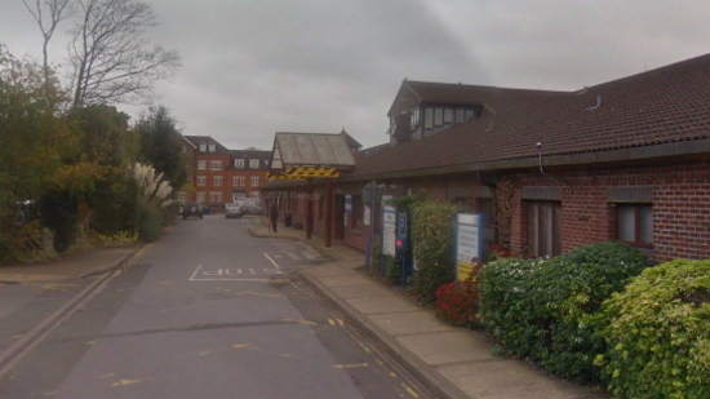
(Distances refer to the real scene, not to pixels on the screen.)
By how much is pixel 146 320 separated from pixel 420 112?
29.4m

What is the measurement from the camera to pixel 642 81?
49.0 ft

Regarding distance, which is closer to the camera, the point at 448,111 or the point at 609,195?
the point at 609,195

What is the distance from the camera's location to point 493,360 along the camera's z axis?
9.65 m

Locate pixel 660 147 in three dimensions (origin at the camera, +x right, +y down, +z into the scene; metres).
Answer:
(3.65, -0.60, 8.45)

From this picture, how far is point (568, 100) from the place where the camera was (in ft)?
59.4

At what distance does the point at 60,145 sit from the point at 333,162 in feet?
39.6

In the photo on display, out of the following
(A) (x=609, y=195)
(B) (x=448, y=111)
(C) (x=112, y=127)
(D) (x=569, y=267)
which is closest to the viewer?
(D) (x=569, y=267)

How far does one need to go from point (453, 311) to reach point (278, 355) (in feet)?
9.71

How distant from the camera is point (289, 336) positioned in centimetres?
1247

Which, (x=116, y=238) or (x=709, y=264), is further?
(x=116, y=238)

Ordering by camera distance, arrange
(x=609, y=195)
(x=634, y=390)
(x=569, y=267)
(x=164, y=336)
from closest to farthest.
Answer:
(x=634, y=390)
(x=569, y=267)
(x=609, y=195)
(x=164, y=336)

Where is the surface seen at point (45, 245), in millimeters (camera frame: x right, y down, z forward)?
(-9854, 1397, 27019)

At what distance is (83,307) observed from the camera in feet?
55.4

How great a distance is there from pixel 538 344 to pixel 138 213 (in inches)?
1225

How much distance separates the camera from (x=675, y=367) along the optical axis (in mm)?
6194

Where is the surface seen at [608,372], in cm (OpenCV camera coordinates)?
(253, 171, 727)

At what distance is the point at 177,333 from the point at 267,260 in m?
14.4

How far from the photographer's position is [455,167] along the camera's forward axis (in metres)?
16.5

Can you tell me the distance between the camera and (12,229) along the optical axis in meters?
25.8

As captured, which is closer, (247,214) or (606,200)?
(606,200)

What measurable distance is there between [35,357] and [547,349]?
23.8 feet

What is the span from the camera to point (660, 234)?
906 centimetres
